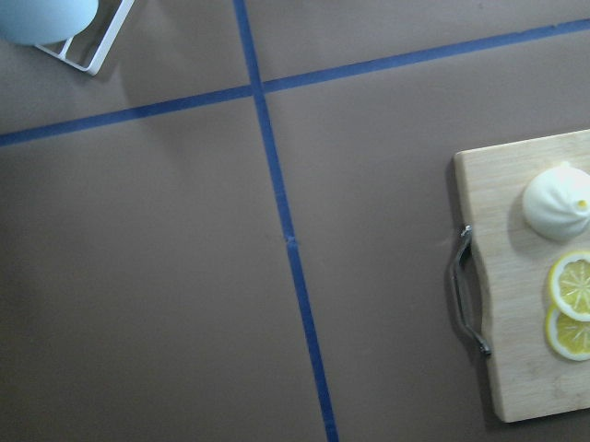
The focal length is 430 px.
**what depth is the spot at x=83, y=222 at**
369 millimetres from the camera.

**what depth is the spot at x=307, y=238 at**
376 millimetres from the camera.

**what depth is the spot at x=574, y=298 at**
360 millimetres from the camera.

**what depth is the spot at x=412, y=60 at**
373 millimetres from the camera.

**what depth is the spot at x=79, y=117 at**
366 millimetres from the camera.

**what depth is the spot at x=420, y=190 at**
377 millimetres from the camera.

